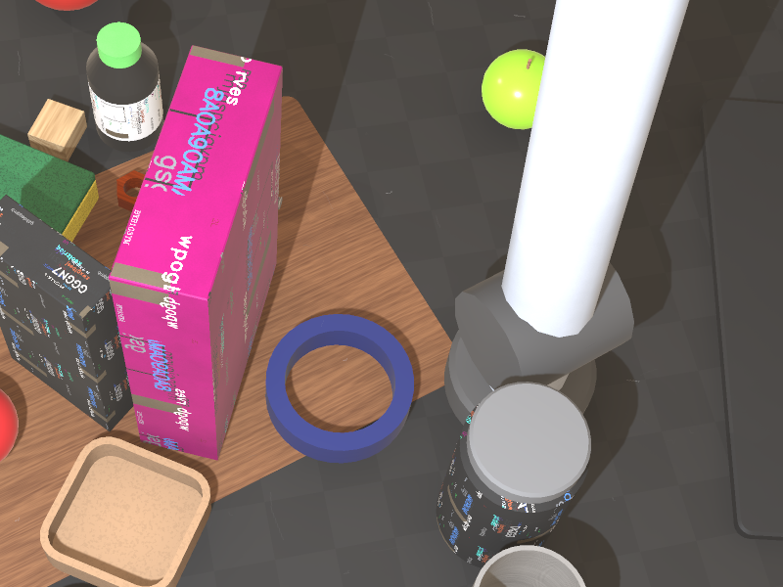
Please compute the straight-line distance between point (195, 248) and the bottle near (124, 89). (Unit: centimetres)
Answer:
28.1
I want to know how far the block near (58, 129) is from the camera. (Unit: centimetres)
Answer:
104.5
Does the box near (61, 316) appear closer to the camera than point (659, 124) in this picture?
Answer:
Yep
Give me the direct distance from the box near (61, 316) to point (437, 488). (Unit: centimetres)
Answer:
29.0
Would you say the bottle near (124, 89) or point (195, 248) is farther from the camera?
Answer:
bottle near (124, 89)
